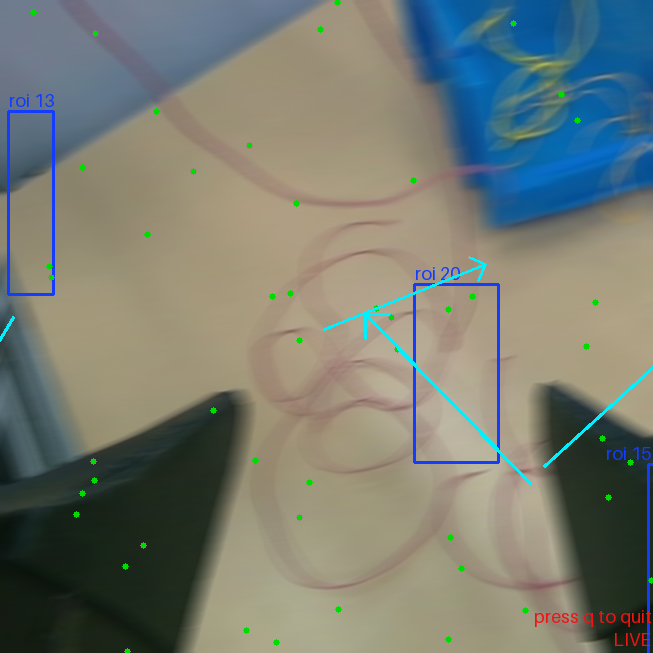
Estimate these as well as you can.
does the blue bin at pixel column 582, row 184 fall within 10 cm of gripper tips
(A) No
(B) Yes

A

